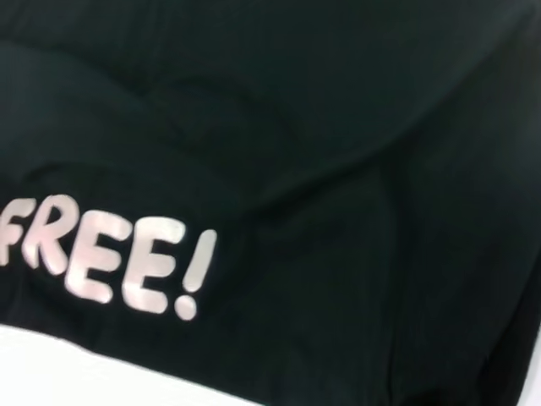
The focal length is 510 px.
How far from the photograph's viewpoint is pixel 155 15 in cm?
33.9

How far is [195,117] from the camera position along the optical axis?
314 millimetres

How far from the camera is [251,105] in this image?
0.966 ft

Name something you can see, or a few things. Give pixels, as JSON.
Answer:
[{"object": "lettering", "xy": [101, 254]}, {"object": "shirt", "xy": [339, 126]}]

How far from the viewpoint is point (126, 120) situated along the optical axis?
339 mm

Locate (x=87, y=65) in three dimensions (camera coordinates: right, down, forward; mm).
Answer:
(-133, -98, 365)

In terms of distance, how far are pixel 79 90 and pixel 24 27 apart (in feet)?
0.281

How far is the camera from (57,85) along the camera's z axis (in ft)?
1.228

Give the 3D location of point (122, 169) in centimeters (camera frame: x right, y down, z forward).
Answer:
(-9.9, -2.3, 33.0)

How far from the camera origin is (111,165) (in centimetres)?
33.6

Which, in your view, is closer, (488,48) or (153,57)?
(488,48)

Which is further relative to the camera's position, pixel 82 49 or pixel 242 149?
pixel 82 49

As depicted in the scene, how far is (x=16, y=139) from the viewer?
1.255 ft

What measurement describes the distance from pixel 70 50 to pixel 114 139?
9.0cm

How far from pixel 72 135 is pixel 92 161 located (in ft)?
0.099

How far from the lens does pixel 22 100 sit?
38.9 cm

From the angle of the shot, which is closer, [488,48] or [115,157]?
[488,48]

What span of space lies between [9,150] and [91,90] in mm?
83
